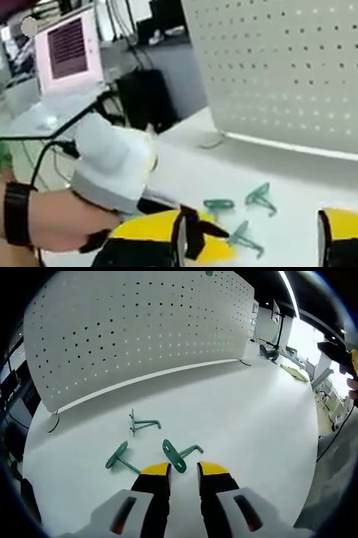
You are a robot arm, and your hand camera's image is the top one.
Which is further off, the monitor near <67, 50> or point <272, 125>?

monitor near <67, 50>

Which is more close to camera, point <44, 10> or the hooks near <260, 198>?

hooks near <260, 198>

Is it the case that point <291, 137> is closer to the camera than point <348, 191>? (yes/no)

No.

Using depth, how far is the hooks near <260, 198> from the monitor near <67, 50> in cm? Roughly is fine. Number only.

73

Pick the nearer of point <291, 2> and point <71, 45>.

point <291, 2>

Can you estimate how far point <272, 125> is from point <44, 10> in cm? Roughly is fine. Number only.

582

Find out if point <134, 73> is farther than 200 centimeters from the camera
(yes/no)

Yes.

